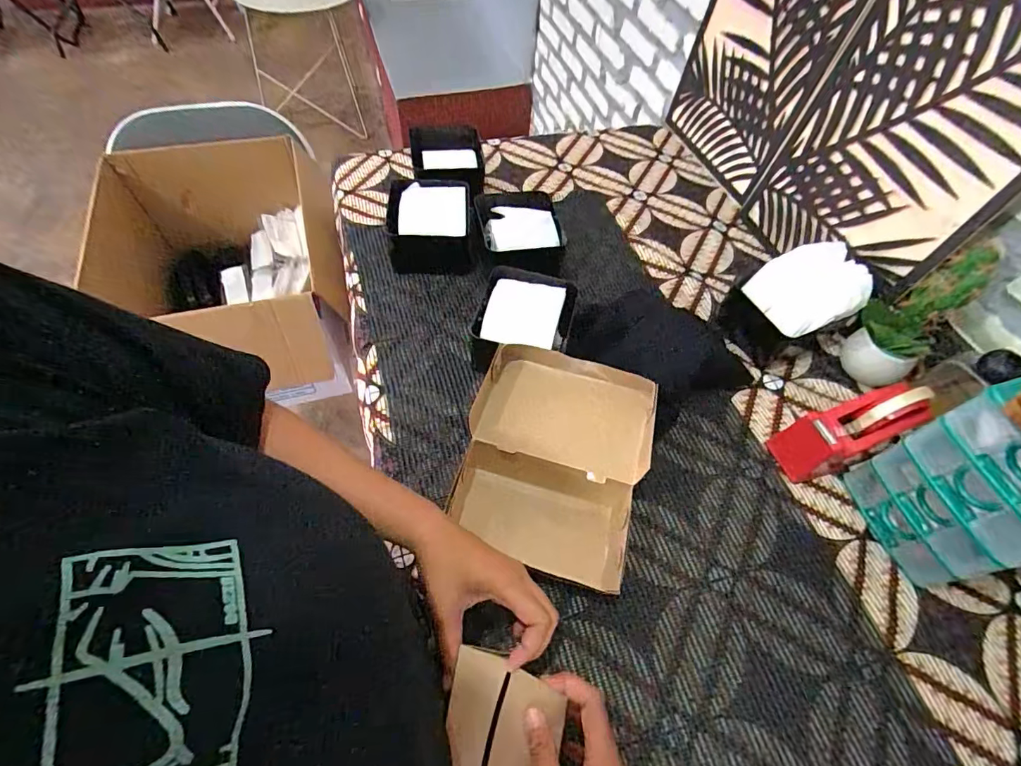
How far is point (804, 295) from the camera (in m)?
0.579
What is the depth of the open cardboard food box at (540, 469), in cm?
50.9
